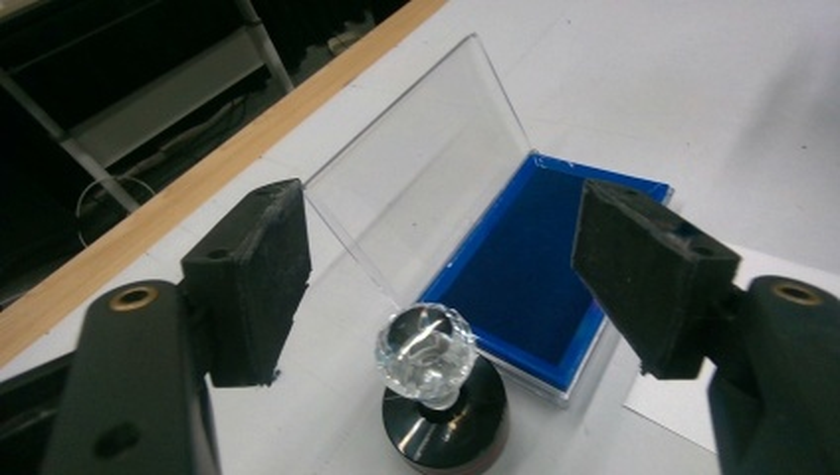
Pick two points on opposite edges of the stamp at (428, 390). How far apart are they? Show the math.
Physical size ≈ 5.0 cm
Edge pixels: (383, 396), (502, 382)
Apparent size = √((502 − 383)² + (396 − 382)²) = 120 px
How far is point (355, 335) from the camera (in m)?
0.24
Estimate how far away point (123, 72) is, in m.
1.42
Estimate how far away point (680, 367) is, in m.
0.08
